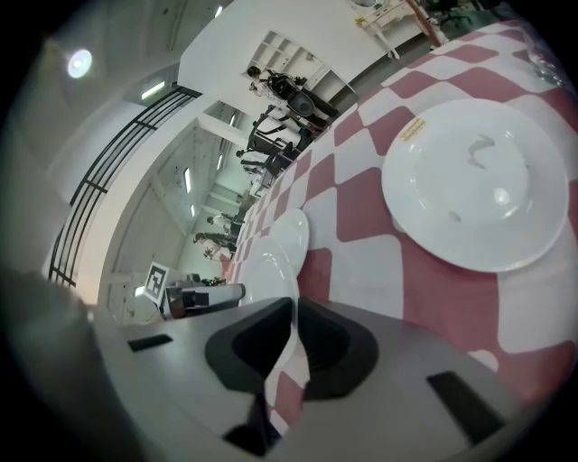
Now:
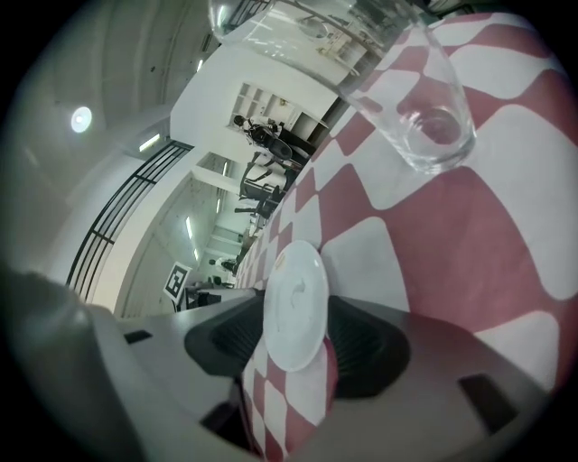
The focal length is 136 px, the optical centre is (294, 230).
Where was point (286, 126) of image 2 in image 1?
[309, 83]
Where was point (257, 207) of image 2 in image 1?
[266, 161]
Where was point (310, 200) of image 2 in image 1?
[433, 87]
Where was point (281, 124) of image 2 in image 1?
[304, 79]
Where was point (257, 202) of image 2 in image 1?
[267, 156]
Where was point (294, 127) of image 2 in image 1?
[318, 85]
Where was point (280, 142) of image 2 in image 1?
[303, 95]
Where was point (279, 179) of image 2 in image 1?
[293, 135]
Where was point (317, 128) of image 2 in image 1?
[342, 91]
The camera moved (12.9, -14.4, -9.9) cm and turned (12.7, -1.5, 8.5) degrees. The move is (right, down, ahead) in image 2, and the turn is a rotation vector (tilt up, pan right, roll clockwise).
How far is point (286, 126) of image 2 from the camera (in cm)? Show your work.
Same point in image 1: (309, 83)
Lens distortion: too large to triangulate
Depth by eye ≈ 227.5 cm
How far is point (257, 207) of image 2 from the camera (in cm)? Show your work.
Same point in image 1: (266, 161)
Lens distortion: too large to triangulate
Depth by eye ≈ 219.3 cm
